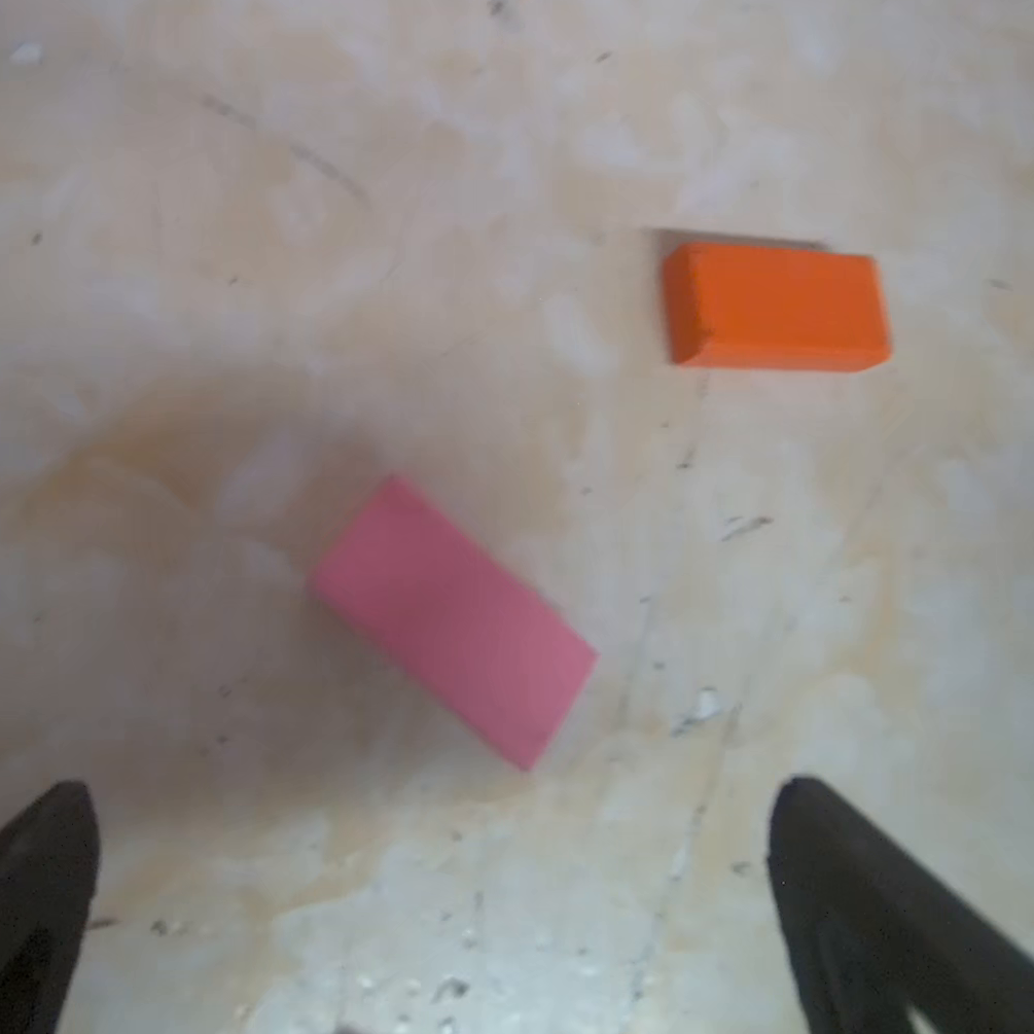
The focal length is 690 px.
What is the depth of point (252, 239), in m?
0.169
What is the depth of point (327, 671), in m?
0.153
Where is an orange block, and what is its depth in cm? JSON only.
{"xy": [781, 309], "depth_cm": 18.5}
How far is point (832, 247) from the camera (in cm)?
21.4
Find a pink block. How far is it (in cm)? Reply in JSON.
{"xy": [411, 582], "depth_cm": 15.1}
